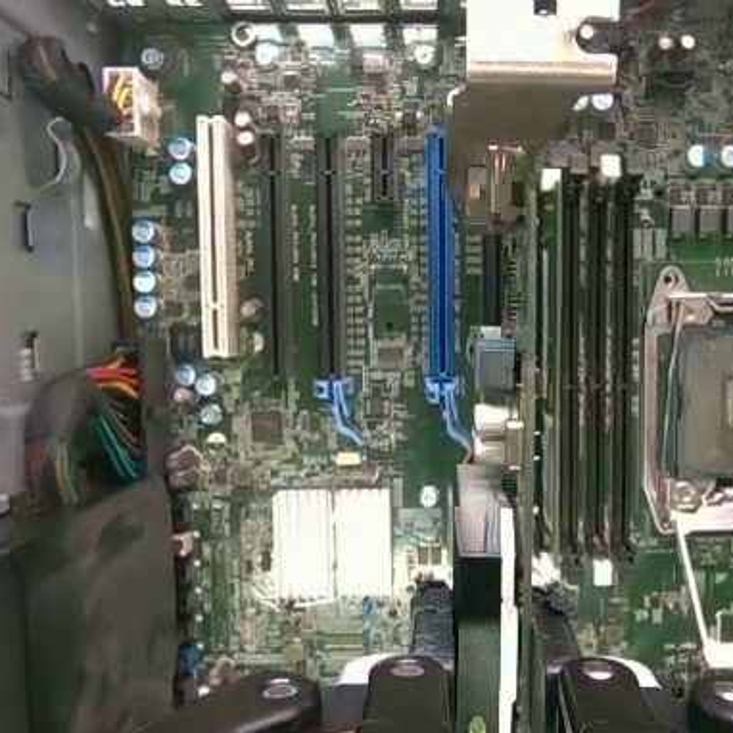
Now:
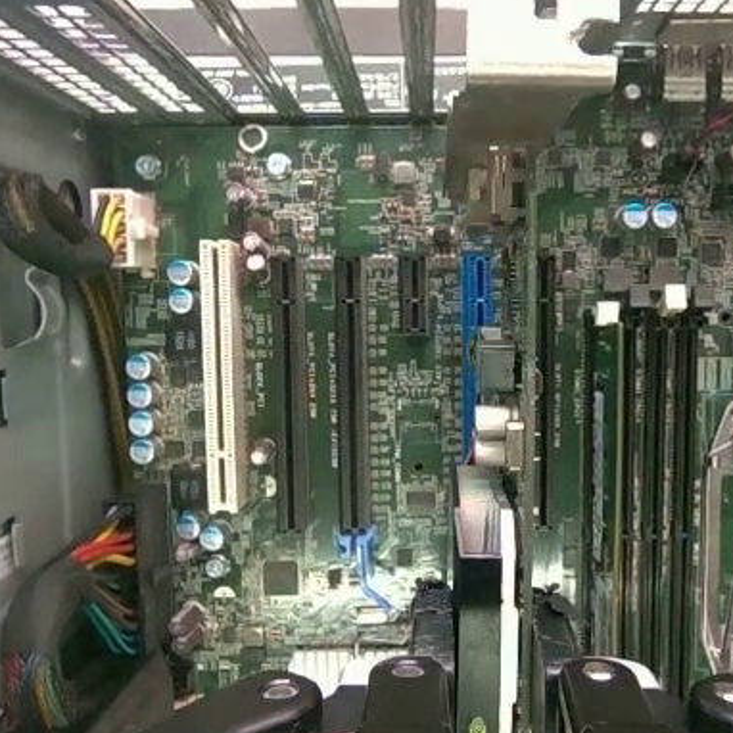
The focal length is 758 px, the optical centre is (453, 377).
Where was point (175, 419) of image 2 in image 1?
[174, 281]
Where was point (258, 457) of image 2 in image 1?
[246, 315]
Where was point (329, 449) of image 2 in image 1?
[310, 310]
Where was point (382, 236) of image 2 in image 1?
[357, 121]
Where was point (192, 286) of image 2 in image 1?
[190, 162]
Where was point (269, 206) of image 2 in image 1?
[258, 93]
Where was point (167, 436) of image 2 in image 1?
[167, 297]
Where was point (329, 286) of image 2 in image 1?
[310, 164]
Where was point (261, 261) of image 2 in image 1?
[251, 138]
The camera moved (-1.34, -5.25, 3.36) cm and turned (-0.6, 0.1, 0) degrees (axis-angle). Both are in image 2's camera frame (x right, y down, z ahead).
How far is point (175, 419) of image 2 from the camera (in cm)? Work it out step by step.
Match in image 1: (174, 281)
Lens distortion: small
Without the rotation = (174, 281) rotated by (0.6, -0.1, 0) degrees = (172, 273)
Shift in y = 273 - 419 = -146 px
Pixels from centre = 273 - 377 = -104 px
Depth = (focal length * move down - pixels from centre * move ahead) / shift = (758 * (-5.25) - (-104) * 3.36) / (-146) = (-3979.5 - (-349.44)) / (-146) = -3630.06 / (-146) = 24.9 cm
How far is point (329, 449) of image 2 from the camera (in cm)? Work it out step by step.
Match in image 1: (310, 310)
Lens distortion: small
Without the rotation = (310, 310) rotated by (0.6, -0.1, 0) degrees = (308, 302)
Shift in y = 302 - 449 = -147 px
Pixels from centre = 302 - 377 = -75 px
Depth = (focal length * move down - pixels from centre * move ahead) / shift = (758 * (-5.25) - (-75) * 3.36) / (-147) = (-3979.5 - (-252)) / (-147) = -3727.5 / (-147) = 25.4 cm
